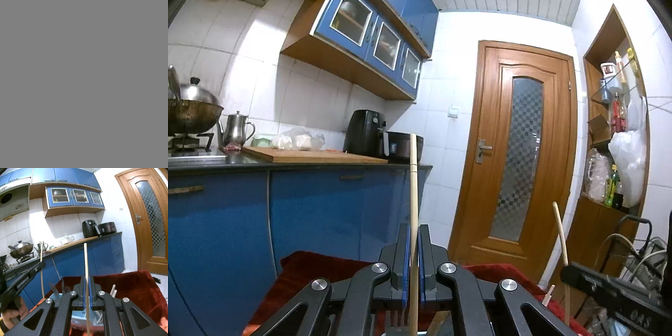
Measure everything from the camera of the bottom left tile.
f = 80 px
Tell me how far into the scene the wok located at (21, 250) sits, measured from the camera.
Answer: 60.2 cm
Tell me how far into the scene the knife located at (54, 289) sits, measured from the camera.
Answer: 21.1 cm
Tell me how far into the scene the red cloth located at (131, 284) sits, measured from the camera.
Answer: 29.3 cm
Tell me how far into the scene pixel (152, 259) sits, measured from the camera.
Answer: 96.1 cm
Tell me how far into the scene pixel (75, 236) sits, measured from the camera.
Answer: 137.8 cm
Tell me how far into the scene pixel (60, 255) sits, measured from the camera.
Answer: 72.3 cm
